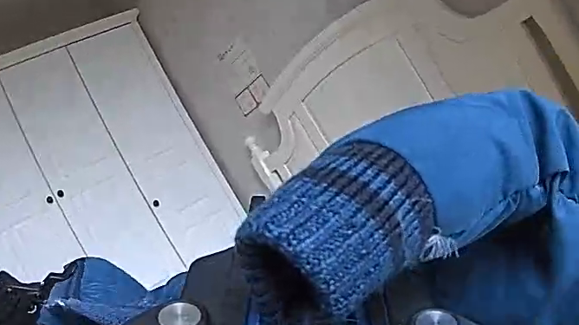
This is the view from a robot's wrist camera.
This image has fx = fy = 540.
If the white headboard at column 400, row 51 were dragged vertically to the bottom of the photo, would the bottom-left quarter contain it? No.
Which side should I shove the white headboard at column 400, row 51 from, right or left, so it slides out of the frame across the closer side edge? Left.
